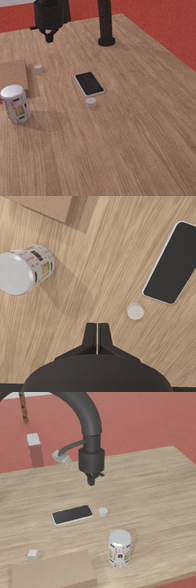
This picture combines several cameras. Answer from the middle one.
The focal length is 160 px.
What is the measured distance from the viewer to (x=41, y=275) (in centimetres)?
29.1

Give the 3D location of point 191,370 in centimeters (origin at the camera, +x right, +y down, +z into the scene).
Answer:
(25.5, 21.1, 44.1)

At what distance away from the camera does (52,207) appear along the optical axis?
0.895ft

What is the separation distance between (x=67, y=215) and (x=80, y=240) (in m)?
0.060

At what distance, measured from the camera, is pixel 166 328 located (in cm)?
39.4

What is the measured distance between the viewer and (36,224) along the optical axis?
0.325m

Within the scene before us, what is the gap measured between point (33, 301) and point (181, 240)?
359 mm

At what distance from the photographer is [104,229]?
1.036 ft

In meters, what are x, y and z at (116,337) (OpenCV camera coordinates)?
(0.048, 0.115, 0.421)

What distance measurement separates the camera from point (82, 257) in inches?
13.53

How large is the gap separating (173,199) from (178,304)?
21.5cm

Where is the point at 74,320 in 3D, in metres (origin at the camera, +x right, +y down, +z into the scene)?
(-0.062, 0.069, 0.413)

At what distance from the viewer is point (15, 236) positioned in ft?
1.114

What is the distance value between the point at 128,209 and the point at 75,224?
0.342 ft

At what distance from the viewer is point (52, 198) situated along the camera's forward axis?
0.875 feet

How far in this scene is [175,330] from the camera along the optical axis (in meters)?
0.394
